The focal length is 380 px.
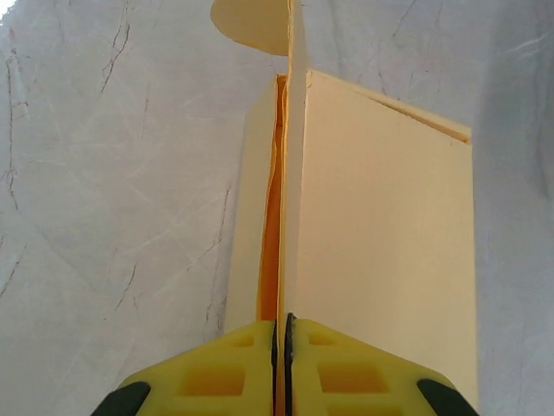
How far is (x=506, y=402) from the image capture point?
243 mm

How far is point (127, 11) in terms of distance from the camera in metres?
0.15

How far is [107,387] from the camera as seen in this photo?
0.466ft

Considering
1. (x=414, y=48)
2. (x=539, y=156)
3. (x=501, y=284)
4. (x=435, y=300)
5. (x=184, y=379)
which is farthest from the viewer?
(x=539, y=156)

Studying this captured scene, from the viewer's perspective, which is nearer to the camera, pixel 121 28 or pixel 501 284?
pixel 121 28

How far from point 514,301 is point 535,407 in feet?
0.24

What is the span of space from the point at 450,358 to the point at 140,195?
0.463 ft

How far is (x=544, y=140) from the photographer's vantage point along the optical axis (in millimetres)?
285

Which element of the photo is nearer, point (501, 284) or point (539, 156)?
point (501, 284)

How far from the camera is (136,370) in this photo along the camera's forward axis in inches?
5.79

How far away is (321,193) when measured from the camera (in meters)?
0.13

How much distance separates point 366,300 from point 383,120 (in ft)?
0.23

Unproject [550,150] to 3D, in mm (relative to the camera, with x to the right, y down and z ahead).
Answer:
(209, -44, 287)

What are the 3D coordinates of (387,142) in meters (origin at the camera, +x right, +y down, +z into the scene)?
(0.044, -0.026, 0.150)

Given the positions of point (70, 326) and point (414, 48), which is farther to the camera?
point (414, 48)

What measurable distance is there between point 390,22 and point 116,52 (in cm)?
15.7

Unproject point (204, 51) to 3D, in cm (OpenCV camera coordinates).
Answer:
(-3.2, -7.0, 16.8)

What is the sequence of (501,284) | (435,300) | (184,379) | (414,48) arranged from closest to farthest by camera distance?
(184,379) < (435,300) < (414,48) < (501,284)

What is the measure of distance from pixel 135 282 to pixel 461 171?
149mm

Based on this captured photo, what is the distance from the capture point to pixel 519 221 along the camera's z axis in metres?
0.26

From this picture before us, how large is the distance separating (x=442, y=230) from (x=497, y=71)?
17.2 centimetres

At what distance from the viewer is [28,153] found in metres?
0.14

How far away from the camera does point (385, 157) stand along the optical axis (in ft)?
0.48
